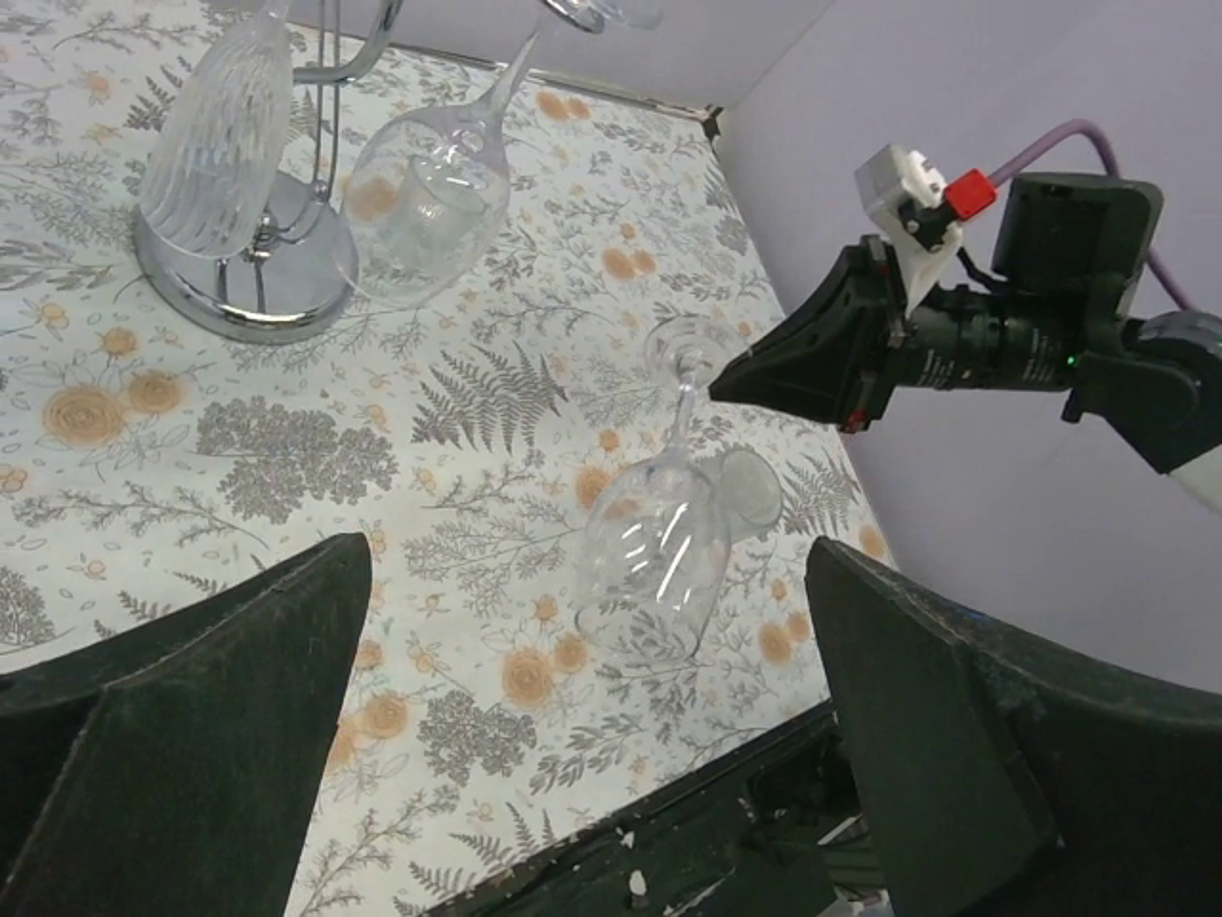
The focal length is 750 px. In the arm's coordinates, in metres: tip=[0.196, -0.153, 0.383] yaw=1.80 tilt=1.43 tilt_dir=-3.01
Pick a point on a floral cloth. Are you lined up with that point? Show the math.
Floral cloth: pixel (176, 457)
Going straight down, the gripper lands at: (219, 768)
Error right in the image ≈ -0.067 m
Error up in the image ≈ 0.174 m
Image right, in the arm's axes = (cos(yaw), sin(yaw)) = (cos(1.80), sin(1.80)) = (-0.227, 0.974)
Image up, in the arm's axes = (-sin(yaw), cos(yaw)) = (-0.974, -0.227)
Move = error right × image right + error up × image up = -0.067 × (-0.227, 0.974) + 0.174 × (-0.974, -0.227) = (-0.154, -0.105) m
Target = tip + move = (0.196, -0.153) + (-0.154, -0.105) = (0.042, -0.258) m
Distance to move = √((-0.154)² + (-0.105)²) = 0.186 m
Lined up (within 0.02 m)? 0.186 ≥ 0.02, so no
